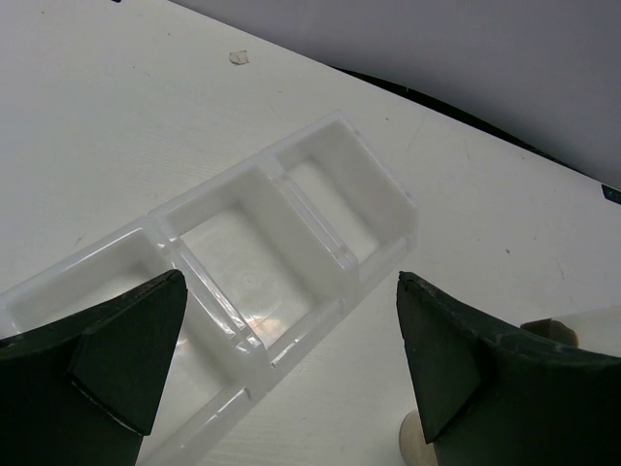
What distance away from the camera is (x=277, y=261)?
414 mm

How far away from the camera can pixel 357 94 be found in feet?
1.83

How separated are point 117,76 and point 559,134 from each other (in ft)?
2.34

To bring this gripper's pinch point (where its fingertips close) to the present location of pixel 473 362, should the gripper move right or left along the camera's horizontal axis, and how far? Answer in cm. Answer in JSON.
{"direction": "right", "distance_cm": 4.2}

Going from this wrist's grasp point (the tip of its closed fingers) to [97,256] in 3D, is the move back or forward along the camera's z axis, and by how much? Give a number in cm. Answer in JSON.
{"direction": "forward", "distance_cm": 13.0}

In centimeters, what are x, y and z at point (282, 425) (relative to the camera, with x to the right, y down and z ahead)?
(-1.9, 17.8, 35.6)

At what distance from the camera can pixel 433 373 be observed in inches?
4.18

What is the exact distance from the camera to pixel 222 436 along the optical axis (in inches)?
11.99

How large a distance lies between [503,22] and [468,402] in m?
0.59

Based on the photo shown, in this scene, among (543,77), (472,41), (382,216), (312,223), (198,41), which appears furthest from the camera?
(543,77)

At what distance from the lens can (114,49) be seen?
1.426 ft

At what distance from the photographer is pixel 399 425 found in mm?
400

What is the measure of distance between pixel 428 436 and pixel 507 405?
0.170 feet

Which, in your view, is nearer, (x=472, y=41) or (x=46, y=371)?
(x=46, y=371)

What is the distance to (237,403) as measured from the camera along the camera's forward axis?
310 mm

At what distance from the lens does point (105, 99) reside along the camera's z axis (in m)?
0.41

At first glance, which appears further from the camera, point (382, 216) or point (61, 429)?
point (382, 216)

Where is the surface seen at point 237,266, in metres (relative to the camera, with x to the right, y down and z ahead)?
(-0.068, 0.031, 0.395)

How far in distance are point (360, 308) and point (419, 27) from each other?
402 mm

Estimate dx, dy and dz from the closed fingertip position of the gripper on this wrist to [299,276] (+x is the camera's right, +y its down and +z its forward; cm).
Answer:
(0.1, 2.6, 26.2)

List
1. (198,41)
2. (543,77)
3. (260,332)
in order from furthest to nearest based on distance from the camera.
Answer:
(543,77) → (198,41) → (260,332)

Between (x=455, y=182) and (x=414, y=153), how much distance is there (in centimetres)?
7.7

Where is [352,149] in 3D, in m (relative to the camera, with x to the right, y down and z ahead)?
(0.056, -0.099, 0.429)

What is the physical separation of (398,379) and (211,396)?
204 millimetres

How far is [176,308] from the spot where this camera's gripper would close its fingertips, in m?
0.04

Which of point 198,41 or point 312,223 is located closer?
point 312,223

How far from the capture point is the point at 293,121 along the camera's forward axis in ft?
1.62
